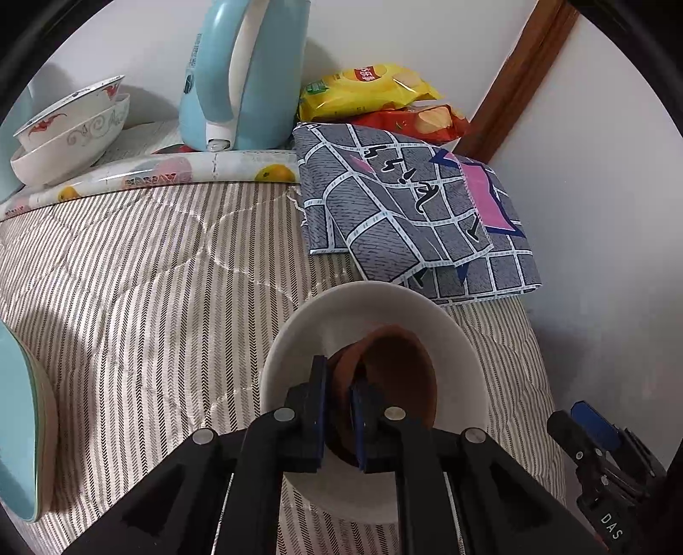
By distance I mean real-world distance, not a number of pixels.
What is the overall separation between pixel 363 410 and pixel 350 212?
130 millimetres

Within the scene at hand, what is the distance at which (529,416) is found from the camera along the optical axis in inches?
7.71

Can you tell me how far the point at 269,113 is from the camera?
0.219 m

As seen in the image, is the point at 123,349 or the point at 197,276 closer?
the point at 123,349

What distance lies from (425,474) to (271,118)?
1.004 feet

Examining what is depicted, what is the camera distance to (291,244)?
214 mm

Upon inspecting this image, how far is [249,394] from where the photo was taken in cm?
14.7

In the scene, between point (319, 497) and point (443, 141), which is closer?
point (319, 497)

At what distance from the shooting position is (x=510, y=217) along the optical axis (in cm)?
26.3

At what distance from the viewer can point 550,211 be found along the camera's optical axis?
31.0cm

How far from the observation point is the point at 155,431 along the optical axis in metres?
0.116

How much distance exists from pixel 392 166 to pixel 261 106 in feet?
0.483

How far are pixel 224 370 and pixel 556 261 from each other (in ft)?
1.523

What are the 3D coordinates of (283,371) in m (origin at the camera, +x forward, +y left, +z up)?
(0.110, 0.024, -0.032)

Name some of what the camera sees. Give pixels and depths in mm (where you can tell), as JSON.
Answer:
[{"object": "brown bowl", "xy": [401, 376], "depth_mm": 136}, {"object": "folded grey checked cloth", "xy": [410, 205], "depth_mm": 218}, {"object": "white bowl", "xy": [384, 316], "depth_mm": 151}, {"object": "light blue kettle", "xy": [243, 77]}, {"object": "fruit-print mat", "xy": [171, 171], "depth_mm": 191}]

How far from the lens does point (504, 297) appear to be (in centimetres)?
26.7

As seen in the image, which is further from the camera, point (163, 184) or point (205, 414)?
point (163, 184)

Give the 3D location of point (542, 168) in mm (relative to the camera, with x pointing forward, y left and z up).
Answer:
(304, -350, 220)
